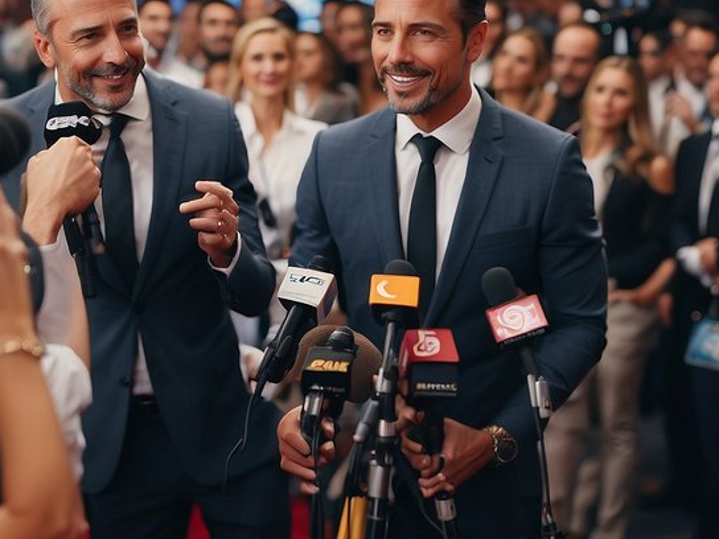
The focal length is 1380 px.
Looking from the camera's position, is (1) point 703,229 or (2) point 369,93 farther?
(2) point 369,93

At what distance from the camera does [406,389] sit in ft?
7.23

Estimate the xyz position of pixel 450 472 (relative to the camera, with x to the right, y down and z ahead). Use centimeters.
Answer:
(16, 36, 243)

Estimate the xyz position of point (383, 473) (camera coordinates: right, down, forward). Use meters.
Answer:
(0.04, 0.33, 2.20)

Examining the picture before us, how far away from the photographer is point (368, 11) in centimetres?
731

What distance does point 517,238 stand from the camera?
2681 mm

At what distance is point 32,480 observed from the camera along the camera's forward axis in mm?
1341

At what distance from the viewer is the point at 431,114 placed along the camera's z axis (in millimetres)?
2741

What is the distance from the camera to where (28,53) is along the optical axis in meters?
8.78

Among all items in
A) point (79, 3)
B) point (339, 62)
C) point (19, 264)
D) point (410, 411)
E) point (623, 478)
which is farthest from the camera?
point (339, 62)

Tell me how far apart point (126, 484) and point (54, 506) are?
4.79ft

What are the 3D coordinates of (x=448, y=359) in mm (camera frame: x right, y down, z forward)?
(139, 142, 2172)

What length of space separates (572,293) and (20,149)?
1494 mm

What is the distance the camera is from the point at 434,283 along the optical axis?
2708 millimetres

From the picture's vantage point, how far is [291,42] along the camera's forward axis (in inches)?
202

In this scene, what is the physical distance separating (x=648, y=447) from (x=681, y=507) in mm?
965

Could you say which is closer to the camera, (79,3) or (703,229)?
(79,3)

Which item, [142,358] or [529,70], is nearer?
[142,358]

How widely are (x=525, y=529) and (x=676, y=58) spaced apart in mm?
5283

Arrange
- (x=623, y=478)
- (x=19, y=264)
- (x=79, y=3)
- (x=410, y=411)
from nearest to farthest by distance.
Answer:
(x=19, y=264)
(x=410, y=411)
(x=79, y=3)
(x=623, y=478)

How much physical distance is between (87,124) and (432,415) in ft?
2.61

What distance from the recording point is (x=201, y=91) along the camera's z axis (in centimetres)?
294

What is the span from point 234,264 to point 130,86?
428 mm
